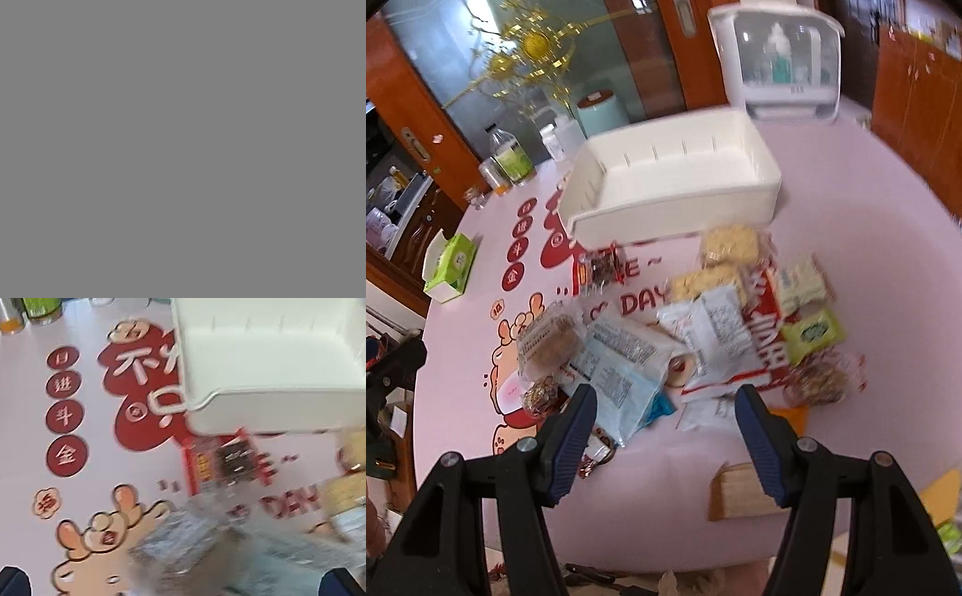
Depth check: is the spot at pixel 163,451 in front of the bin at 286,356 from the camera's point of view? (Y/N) Y
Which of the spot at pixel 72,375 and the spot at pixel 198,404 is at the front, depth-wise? The spot at pixel 198,404 is nearer the lens.
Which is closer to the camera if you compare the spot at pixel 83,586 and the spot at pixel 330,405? The spot at pixel 83,586 is in front.
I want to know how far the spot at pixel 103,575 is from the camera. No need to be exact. 32 cm.
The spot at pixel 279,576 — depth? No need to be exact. I'd say 29 cm.
